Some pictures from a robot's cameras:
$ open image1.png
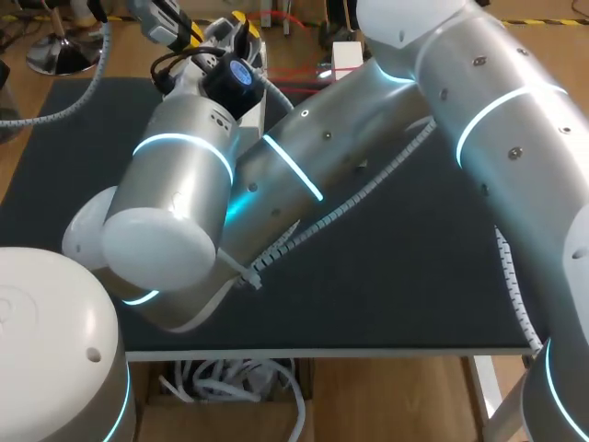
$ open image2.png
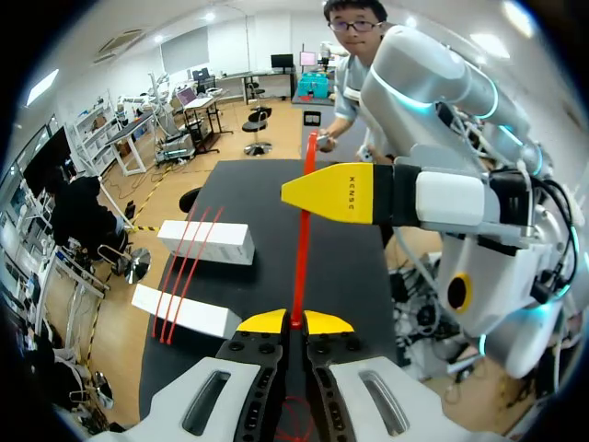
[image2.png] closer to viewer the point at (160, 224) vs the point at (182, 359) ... the point at (182, 359)
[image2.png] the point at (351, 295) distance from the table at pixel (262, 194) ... 47.3 centimetres
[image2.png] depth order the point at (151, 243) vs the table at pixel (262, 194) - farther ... the point at (151, 243)
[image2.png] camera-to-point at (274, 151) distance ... 242.9 centimetres
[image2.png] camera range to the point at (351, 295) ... 48.3 centimetres
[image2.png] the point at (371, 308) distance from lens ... 45.9 centimetres
